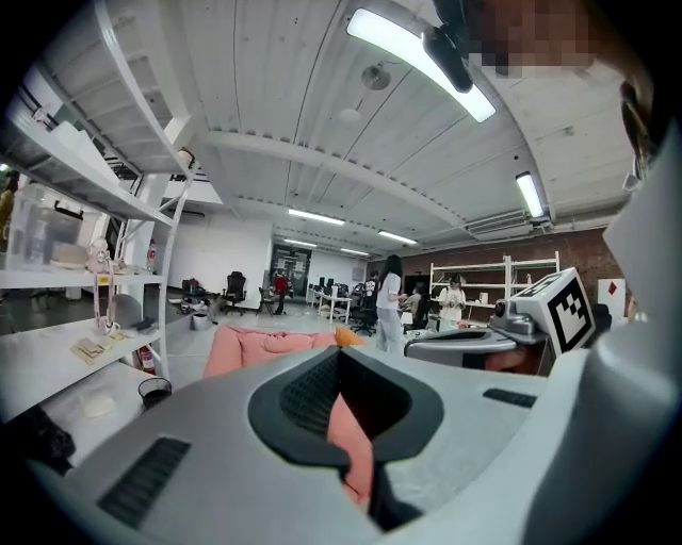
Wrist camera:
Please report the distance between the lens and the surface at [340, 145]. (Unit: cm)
176.1cm
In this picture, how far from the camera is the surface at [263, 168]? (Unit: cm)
229.5cm
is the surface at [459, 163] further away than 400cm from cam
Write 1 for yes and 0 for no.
0
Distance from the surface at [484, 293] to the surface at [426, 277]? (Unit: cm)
164.3cm
